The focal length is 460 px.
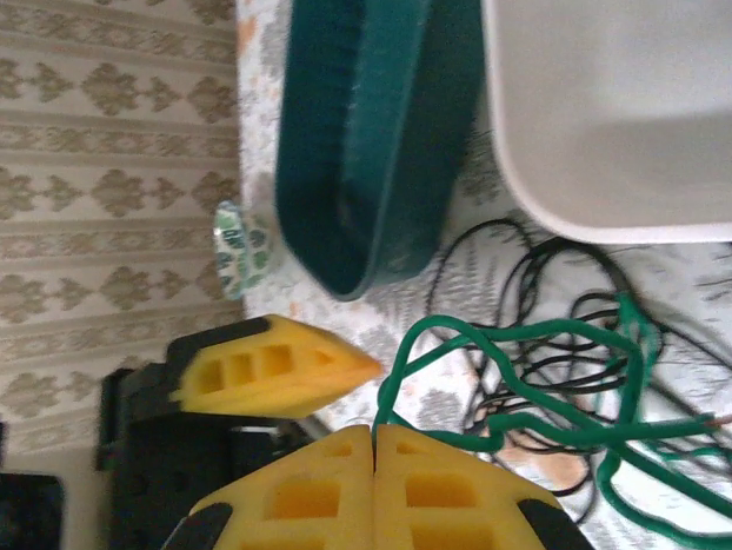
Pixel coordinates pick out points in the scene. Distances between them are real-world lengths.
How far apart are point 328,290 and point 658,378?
203mm

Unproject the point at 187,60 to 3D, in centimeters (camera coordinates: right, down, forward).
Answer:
(-26.3, -31.6, 67.1)

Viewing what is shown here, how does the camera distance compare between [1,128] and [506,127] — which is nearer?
[506,127]

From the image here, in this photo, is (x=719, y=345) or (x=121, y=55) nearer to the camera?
(x=719, y=345)

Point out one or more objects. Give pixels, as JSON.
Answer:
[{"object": "green cable", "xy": [507, 337]}]

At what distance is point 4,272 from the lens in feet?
1.978

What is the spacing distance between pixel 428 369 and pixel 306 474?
0.285 metres

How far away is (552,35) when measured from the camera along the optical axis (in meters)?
0.205

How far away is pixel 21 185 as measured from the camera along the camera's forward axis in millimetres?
595

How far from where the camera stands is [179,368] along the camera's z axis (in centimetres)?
15.4

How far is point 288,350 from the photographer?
148mm

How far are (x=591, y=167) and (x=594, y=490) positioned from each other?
6.61 inches

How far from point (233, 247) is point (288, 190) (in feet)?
0.817

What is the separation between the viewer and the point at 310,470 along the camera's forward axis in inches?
2.83

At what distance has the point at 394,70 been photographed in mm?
342

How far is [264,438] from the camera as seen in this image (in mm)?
190

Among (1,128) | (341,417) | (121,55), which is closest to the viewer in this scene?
(341,417)

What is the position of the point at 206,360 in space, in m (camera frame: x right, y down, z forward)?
(-0.053, 0.028, 0.152)
